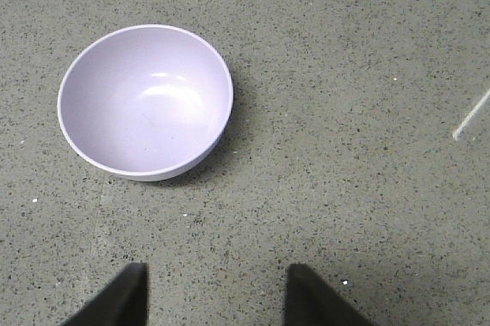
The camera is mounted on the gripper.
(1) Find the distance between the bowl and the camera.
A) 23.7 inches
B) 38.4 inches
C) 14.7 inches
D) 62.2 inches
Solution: C) 14.7 inches
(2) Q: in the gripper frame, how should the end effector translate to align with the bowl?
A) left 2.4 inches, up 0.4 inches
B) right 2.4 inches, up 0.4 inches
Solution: A) left 2.4 inches, up 0.4 inches
